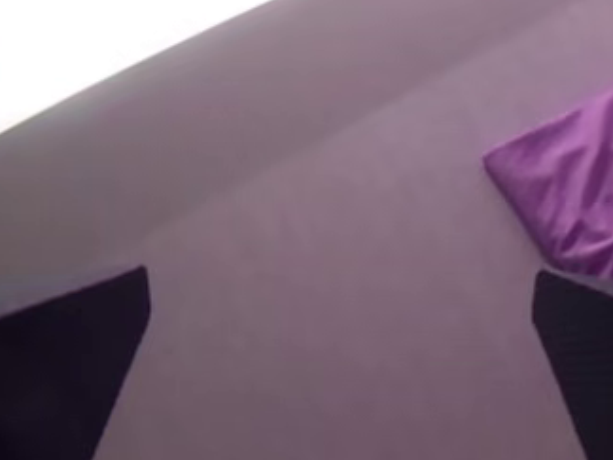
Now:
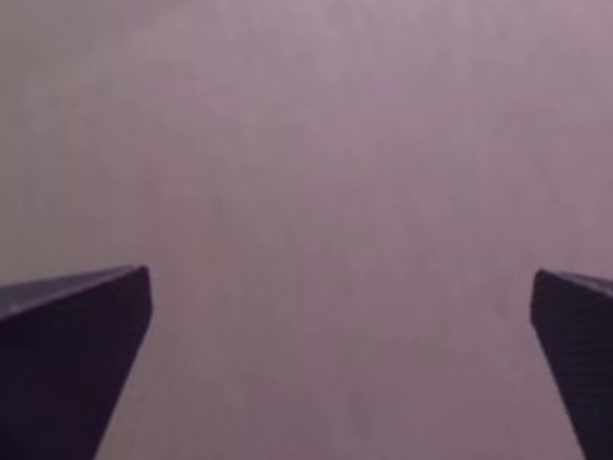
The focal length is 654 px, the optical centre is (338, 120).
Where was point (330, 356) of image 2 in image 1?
out of view
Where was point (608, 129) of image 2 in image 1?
[480, 322]
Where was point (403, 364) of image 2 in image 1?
out of view
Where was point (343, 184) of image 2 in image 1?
[271, 387]
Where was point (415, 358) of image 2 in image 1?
out of view
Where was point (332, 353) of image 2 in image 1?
out of view
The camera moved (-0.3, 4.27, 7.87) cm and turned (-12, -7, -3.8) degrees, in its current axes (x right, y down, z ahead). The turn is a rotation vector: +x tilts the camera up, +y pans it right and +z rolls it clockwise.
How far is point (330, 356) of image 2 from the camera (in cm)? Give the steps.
Same point in image 1: out of view, so can't triangulate
Estimated depth ≈ 24.3 cm
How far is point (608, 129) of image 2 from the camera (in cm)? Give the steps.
Same point in image 1: (480, 322)
Lens distortion: too large to triangulate
Estimated depth ≈ 28.0 cm
